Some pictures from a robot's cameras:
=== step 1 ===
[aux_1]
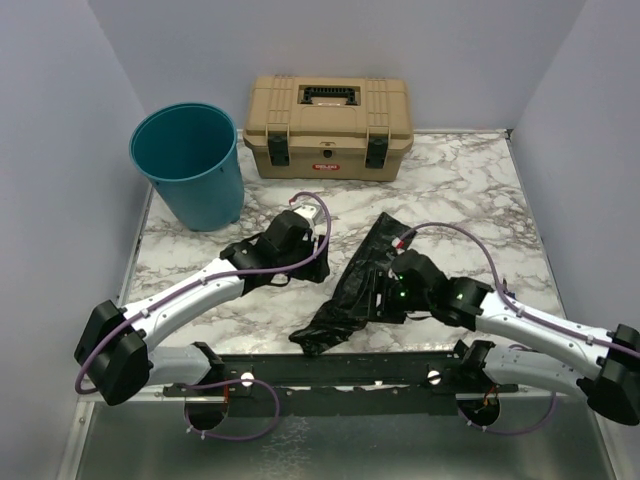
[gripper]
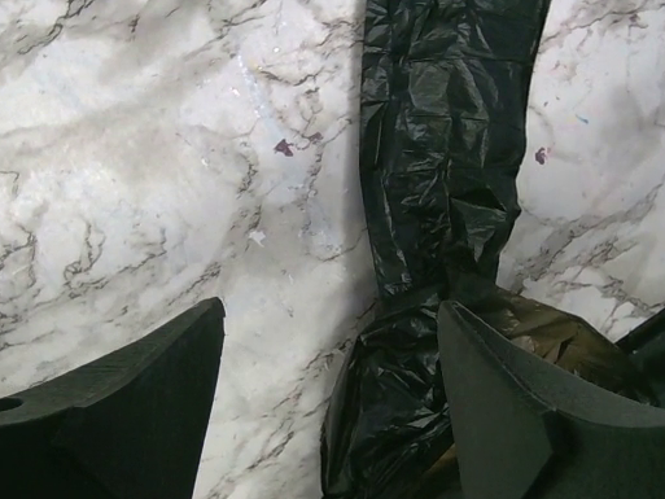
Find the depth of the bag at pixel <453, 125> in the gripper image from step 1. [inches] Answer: About 10.7 in from the camera.
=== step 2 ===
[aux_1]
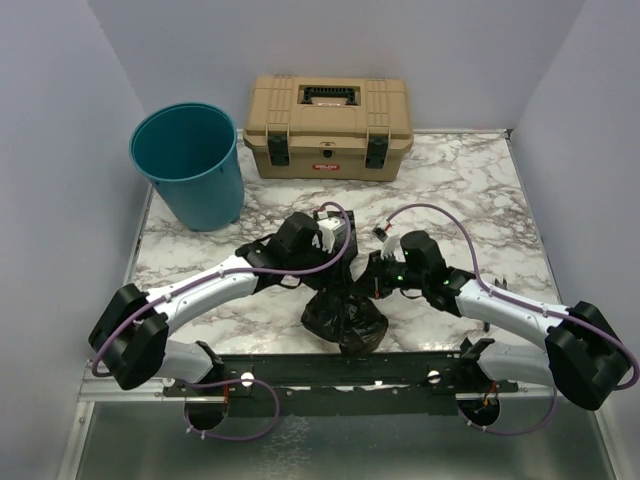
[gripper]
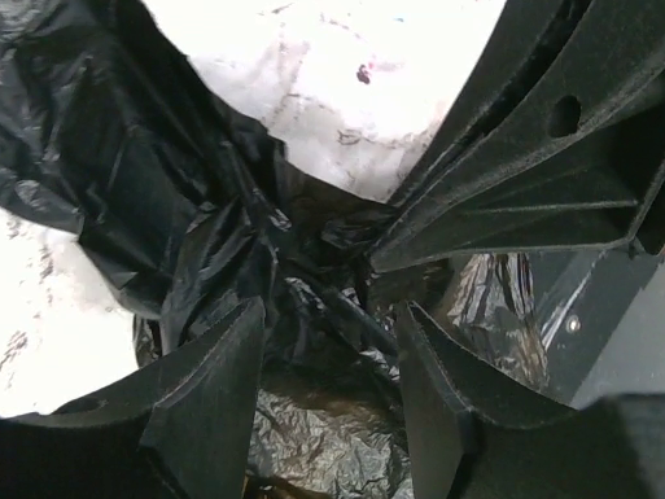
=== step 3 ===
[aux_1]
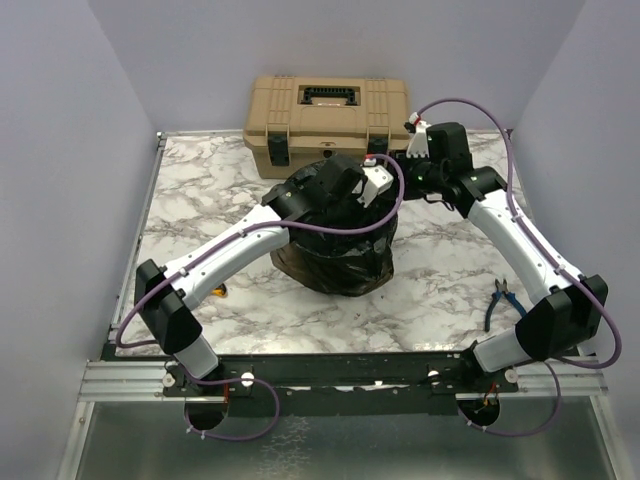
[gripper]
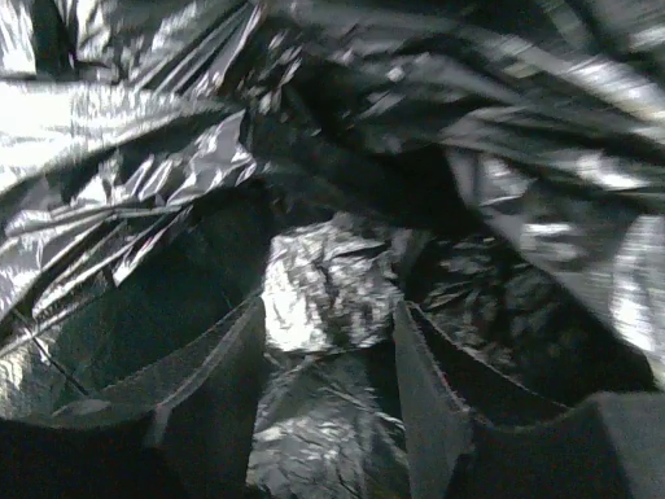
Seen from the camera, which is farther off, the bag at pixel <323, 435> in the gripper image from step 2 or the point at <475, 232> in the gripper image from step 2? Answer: That would be the bag at pixel <323, 435> in the gripper image from step 2.
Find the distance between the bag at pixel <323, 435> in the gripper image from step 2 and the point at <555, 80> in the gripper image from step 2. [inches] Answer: My estimate is 5.8 in.
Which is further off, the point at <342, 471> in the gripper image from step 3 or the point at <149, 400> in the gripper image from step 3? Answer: I'd go with the point at <342, 471> in the gripper image from step 3.
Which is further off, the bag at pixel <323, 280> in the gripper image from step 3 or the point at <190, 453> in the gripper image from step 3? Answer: The bag at pixel <323, 280> in the gripper image from step 3 is farther.
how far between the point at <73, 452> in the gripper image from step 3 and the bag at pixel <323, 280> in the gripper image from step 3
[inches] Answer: The distance is about 5.0 in.
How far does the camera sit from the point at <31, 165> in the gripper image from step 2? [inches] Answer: The camera is 7.7 in from the point at <31, 165> in the gripper image from step 2.
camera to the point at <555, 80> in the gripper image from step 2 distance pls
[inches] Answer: About 4.2 in from the camera.
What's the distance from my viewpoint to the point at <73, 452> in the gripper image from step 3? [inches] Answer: 1.9 in or so.
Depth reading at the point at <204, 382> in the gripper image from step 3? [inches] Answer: It's roughly 3.5 in from the lens.
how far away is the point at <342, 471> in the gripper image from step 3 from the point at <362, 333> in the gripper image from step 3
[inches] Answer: 1.7 in or so.
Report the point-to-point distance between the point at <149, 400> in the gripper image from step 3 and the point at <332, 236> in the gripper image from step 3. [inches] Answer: Around 4.1 in.
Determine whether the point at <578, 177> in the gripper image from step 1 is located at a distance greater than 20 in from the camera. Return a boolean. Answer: false
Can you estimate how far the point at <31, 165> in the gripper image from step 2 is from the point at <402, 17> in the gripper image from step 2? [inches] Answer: Around 7.5 in, point to point.
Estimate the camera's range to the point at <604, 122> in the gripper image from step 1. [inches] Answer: 12.0 in, roughly.
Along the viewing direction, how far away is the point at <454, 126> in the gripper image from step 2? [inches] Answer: Estimated at 5.3 in.
